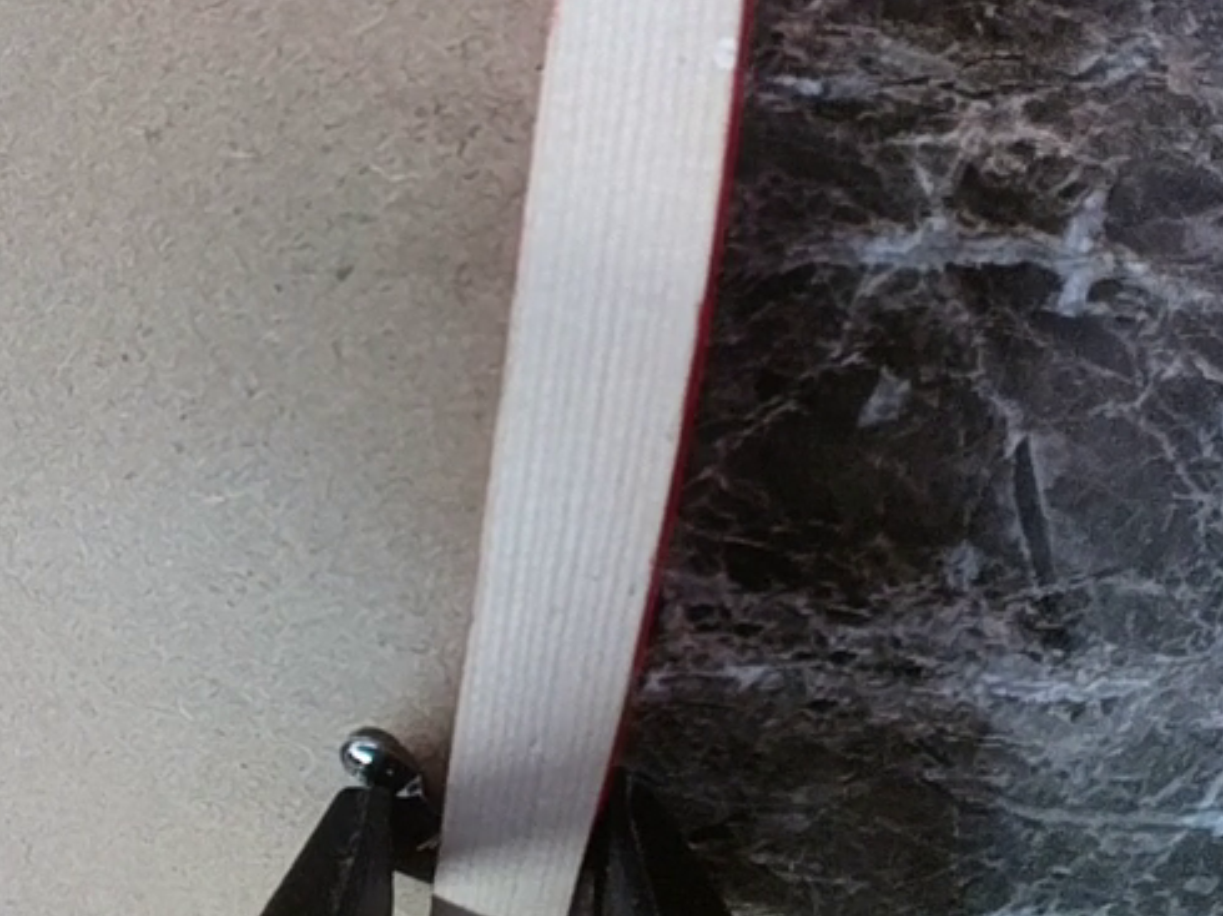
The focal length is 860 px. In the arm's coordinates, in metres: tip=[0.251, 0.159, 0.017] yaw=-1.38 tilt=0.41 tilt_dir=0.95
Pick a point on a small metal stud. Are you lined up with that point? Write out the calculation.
Small metal stud: pixel (378, 757)
Going straight down, the gripper lands at: (494, 822)
Gap right in the image ≈ -0.015 m
Gap up in the image ≈ 0.006 m
Image right, in the arm's axes = (cos(yaw), sin(yaw)) = (cos(-1.38), sin(-1.38)) = (0.190, -0.982)
Image up, in the arm's axes = (-sin(yaw), cos(yaw)) = (0.982, 0.190)
Move = gap right × image right + gap up × image up = -0.015 × (0.190, -0.982) + 0.006 × (0.982, 0.190) = (0.003, 0.016) m
Target = tip + move = (0.251, 0.159) + (0.003, 0.016) = (0.254, 0.175) m
Length of the move = √(0.003² + 0.016²) = 0.016 m
Lined up (within 0.02 m)? 0.016 < 0.02, so yes
